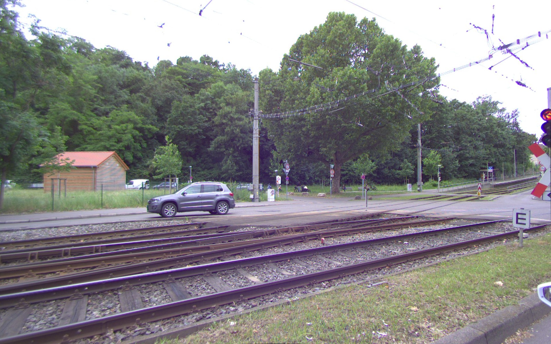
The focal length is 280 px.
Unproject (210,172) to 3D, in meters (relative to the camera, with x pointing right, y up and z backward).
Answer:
(-12.66, 0.29, -53.36)

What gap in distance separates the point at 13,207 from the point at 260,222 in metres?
15.9

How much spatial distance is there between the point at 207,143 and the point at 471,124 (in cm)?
5727

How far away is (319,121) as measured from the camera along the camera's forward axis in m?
31.4

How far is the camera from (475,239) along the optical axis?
25.5ft

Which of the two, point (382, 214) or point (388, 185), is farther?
point (388, 185)

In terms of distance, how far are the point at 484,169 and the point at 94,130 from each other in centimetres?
7696

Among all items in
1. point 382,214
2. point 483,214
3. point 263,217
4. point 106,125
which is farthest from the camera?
point 106,125

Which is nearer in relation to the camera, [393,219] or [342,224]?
[342,224]

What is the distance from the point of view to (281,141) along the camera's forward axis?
131 ft

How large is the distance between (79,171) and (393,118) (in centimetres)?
3493

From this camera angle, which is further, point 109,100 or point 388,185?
point 109,100

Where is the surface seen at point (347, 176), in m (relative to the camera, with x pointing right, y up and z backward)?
(15.14, -0.51, -60.77)

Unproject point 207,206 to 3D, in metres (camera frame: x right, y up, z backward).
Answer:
(-3.53, -1.58, -14.28)

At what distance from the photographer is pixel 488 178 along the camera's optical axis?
6580 centimetres

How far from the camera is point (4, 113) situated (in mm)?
14575

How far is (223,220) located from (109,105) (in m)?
54.8

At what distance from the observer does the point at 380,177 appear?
202 ft

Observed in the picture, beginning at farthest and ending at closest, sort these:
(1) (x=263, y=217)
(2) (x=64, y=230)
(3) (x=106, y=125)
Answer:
(3) (x=106, y=125) → (1) (x=263, y=217) → (2) (x=64, y=230)

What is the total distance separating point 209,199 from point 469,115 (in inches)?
2649

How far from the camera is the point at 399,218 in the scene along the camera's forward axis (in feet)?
44.0

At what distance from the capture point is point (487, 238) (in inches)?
315

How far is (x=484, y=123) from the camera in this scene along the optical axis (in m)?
64.6
